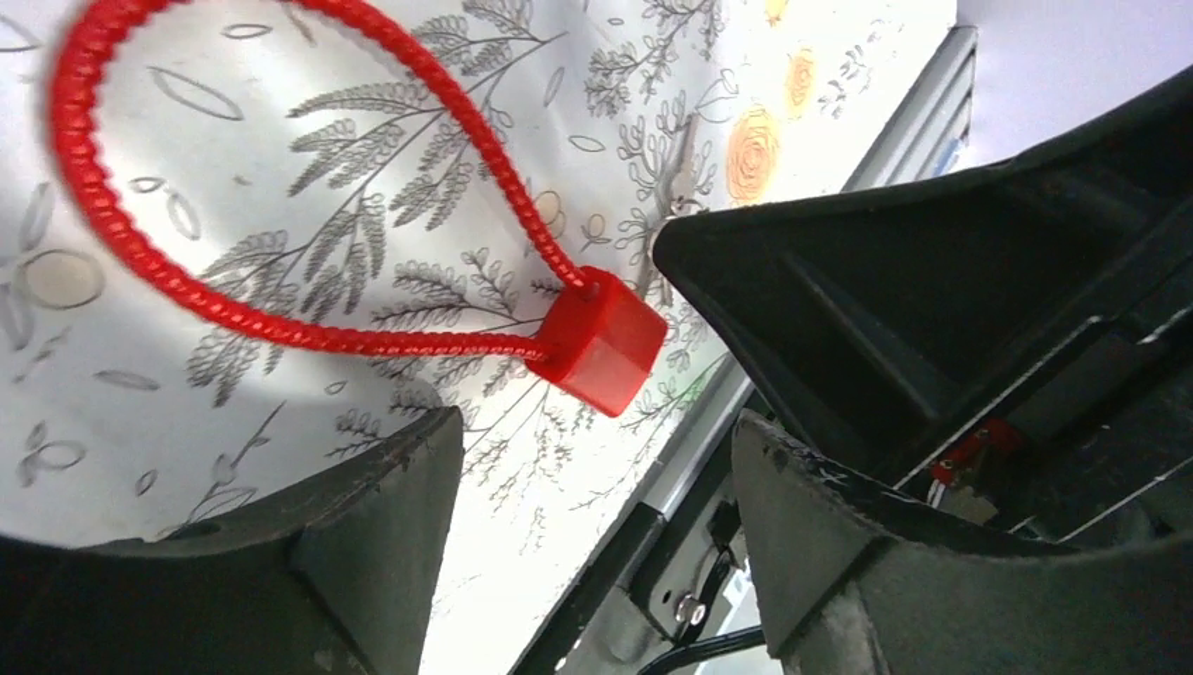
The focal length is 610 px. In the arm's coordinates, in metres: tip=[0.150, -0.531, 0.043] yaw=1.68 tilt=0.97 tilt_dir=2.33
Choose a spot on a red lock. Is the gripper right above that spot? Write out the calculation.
Red lock: at (602, 331)
Where the gripper would land: (512, 388)
Error right in the image ≈ 0.015 m
Error up in the image ≈ 0.016 m
Image right, in the arm's axes = (cos(yaw), sin(yaw)) = (cos(1.68), sin(1.68)) = (-0.109, 0.994)
Image up, in the arm's axes = (-sin(yaw), cos(yaw)) = (-0.994, -0.109)
Move = error right × image right + error up × image up = 0.015 × (-0.109, 0.994) + 0.016 × (-0.994, -0.109) = (-0.018, 0.013) m
Target = tip + move = (0.150, -0.531) + (-0.018, 0.013) = (0.132, -0.518) m
Distance to move = √((-0.018)² + 0.013²) = 0.022 m
Lined up (within 0.02 m)? 0.022 ≥ 0.02, so no
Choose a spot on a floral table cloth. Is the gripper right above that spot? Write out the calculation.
Floral table cloth: at (304, 182)
Where the gripper would land: (512, 388)
Error right in the image ≈ -0.048 m
Error up in the image ≈ 0.059 m
Image right, in the arm's axes = (cos(yaw), sin(yaw)) = (cos(1.68), sin(1.68)) = (-0.109, 0.994)
Image up, in the arm's axes = (-sin(yaw), cos(yaw)) = (-0.994, -0.109)
Move = error right × image right + error up × image up = -0.048 × (-0.109, 0.994) + 0.059 × (-0.994, -0.109) = (-0.053, -0.054) m
Target = tip + move = (0.150, -0.531) + (-0.053, -0.054) = (0.097, -0.585) m
Distance to move = √((-0.053)² + (-0.054)²) = 0.076 m
Lined up (within 0.02 m)? 0.076 ≥ 0.02, so no
